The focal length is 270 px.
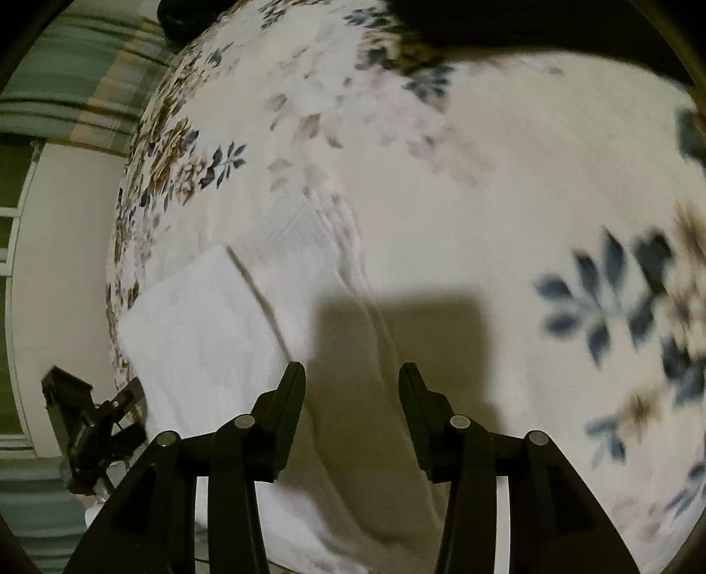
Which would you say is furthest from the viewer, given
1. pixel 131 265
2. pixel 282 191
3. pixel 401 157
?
pixel 131 265

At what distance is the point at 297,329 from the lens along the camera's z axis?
0.20 meters

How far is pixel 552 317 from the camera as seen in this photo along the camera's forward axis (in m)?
0.12

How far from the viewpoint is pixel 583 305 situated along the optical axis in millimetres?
105

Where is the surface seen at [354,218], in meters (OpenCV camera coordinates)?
(0.003, -0.056, 0.181)

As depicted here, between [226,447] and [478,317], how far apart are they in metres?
0.13

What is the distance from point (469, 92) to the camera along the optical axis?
0.442ft

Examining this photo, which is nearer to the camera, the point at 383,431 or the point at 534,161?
the point at 534,161

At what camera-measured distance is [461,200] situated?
14.3cm

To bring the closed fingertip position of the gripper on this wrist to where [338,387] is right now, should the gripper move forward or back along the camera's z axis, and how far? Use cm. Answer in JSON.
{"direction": "forward", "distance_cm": 5.1}

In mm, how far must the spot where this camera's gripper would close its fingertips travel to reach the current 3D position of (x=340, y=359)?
52

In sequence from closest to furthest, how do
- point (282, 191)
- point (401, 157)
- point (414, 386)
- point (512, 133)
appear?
point (414, 386) < point (512, 133) < point (401, 157) < point (282, 191)

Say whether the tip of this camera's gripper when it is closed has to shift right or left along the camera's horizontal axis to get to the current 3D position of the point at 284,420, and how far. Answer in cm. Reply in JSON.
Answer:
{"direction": "left", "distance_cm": 2.3}

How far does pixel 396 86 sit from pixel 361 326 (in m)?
0.19

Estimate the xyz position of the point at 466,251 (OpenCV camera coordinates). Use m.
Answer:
(0.066, -0.027, 0.142)

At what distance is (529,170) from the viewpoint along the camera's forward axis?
12.0cm

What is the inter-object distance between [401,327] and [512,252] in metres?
0.08

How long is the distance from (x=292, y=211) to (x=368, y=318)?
11.1 cm

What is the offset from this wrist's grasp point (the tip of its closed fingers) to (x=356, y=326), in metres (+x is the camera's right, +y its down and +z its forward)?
(0.003, -0.019, 0.046)

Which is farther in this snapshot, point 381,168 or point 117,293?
point 117,293

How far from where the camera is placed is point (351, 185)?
0.18 m

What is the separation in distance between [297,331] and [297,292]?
2.9 centimetres

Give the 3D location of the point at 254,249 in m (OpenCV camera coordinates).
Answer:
(-0.087, -0.046, 0.234)

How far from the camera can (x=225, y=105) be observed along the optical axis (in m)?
0.30

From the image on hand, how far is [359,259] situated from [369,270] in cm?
1.0

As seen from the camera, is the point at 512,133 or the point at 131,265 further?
the point at 131,265

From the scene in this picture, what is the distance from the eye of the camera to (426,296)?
15.4 centimetres
